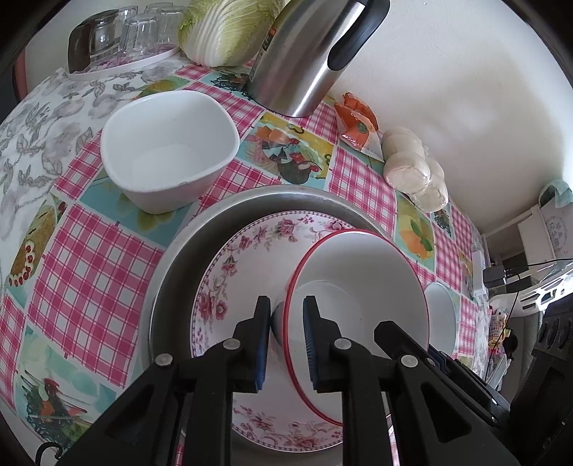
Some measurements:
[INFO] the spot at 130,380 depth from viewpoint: 116 mm
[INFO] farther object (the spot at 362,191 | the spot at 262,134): the spot at 362,191
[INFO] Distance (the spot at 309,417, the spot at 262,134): 299 mm
